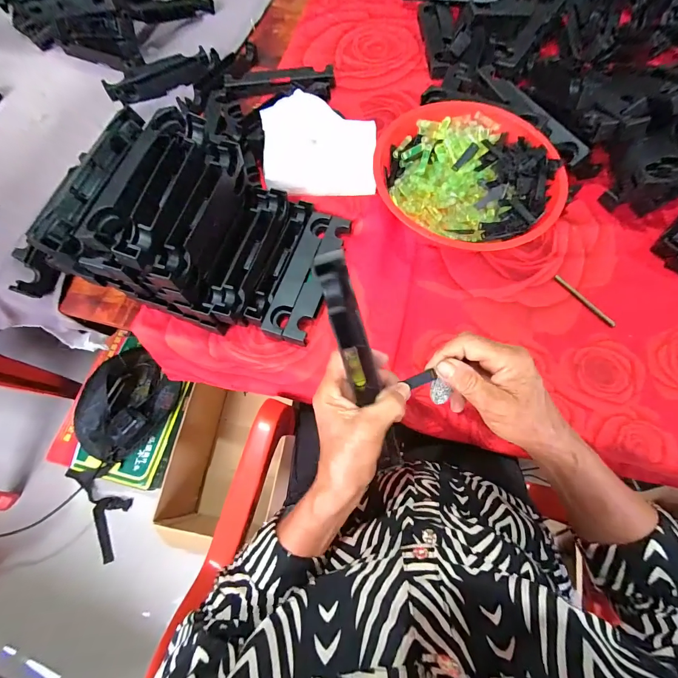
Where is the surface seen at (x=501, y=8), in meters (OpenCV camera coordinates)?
(0.308, -0.625, 0.649)

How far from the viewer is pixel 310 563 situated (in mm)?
298

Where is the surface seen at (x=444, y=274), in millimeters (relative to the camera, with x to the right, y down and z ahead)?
(148, -90, 479)

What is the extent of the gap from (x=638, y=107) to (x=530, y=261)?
25.9 cm

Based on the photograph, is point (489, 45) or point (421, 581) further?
point (489, 45)

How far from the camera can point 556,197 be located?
445mm

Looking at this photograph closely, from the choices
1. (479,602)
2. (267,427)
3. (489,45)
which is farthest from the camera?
(489,45)

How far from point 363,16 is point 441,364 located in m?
0.829

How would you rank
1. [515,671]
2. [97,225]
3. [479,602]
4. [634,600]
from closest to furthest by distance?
[515,671], [479,602], [634,600], [97,225]

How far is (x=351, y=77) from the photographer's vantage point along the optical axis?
0.643 m

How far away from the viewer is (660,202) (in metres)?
0.500

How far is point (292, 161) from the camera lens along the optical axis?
0.493 meters

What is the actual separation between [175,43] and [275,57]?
0.749 feet

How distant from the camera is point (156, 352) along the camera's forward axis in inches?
19.36

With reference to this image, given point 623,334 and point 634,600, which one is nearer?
point 634,600

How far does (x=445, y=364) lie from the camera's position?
275 millimetres

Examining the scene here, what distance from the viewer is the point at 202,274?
1.375ft

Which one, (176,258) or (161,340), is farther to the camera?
(161,340)

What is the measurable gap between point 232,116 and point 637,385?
0.731 meters

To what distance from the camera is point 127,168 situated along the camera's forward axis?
15.09 inches

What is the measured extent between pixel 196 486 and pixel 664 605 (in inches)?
35.31

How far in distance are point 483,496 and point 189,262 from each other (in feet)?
1.412

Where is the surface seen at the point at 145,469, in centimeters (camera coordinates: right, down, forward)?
(-46.6, 31.3, 82.7)
